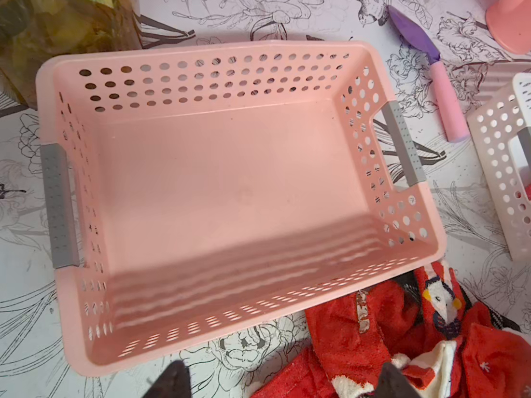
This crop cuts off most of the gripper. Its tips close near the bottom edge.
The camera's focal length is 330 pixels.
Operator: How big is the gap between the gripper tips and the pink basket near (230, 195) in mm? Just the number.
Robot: 241
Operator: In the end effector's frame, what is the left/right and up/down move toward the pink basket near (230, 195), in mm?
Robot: left: 53; down: 57
